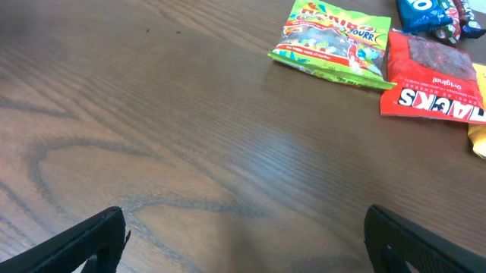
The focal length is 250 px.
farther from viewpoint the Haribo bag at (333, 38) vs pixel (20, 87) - the Haribo bag at (333, 38)
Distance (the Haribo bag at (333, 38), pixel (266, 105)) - 13.2 cm
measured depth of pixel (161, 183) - 20.3 cm
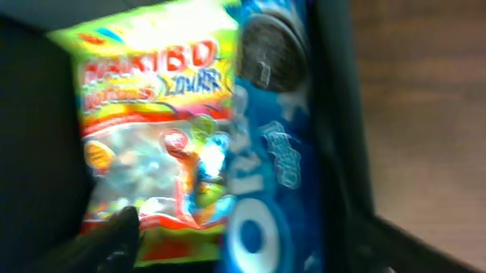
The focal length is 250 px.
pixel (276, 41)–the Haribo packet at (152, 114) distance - 9.4 cm
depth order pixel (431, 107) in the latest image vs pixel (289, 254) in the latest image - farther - pixel (431, 107) in the latest image
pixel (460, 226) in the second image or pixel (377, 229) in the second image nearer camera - pixel (377, 229) in the second image
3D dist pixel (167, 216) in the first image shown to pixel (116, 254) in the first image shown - 10.1 cm
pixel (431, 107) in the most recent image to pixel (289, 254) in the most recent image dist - 13.7 cm
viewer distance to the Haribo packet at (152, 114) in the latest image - 16.5 cm
